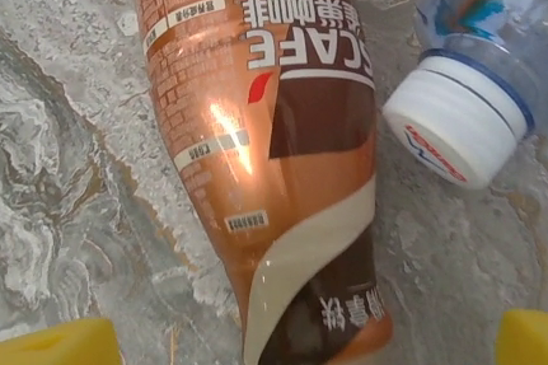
Would pushing the brown-labelled coffee bottle located at (262, 97) away from the white cap located at (457, 120) send it rightward in this image?

no

If someone pokes the left side of the brown-labelled coffee bottle located at (262, 97) from the camera's perspective, does it slide closer or farther with respect to the white cap located at (457, 120)?

closer

